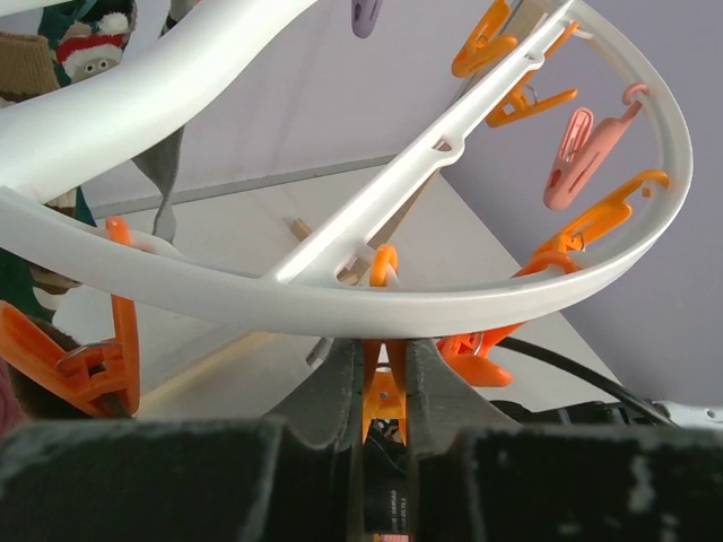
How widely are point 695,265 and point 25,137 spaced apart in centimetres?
93.3

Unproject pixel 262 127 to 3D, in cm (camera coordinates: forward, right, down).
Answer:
(77.3, -15.4, -22.6)

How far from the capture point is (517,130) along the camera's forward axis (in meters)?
0.972

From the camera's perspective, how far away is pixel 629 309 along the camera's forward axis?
892 millimetres

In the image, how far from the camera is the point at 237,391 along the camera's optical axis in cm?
60.3

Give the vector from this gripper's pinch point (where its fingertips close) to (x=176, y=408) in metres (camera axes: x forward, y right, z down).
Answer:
(0.414, -0.217, 0.138)

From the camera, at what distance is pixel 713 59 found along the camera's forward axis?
27.53 inches

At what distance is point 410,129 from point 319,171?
236 millimetres

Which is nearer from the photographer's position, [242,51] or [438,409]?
[438,409]

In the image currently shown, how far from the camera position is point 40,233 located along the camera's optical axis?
0.113 metres

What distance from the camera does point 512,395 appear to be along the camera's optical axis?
2.535 ft

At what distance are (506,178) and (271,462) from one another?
1.055 metres

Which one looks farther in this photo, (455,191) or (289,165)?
(455,191)

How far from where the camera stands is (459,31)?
86.4 centimetres

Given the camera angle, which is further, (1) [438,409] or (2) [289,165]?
(2) [289,165]

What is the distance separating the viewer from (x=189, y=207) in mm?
749

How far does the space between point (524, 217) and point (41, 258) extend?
0.994 meters

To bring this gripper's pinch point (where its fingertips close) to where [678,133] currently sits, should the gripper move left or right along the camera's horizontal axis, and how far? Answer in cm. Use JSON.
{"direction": "right", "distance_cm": 12.2}

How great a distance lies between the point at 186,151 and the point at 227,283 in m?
0.670

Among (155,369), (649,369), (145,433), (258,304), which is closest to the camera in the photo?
(145,433)

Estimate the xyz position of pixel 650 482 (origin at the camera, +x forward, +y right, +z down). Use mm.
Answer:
(30, 19, 14)

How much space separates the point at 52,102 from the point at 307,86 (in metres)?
0.670

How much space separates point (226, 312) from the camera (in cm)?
11.2

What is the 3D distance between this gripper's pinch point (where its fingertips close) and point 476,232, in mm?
901

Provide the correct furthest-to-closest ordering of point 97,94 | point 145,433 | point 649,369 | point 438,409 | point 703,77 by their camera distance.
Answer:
point 649,369 → point 703,77 → point 97,94 → point 438,409 → point 145,433

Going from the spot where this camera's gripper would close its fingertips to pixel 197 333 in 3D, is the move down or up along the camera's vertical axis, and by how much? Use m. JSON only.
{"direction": "down", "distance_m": 0.061}

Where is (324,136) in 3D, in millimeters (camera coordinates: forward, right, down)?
(880, -65, -243)
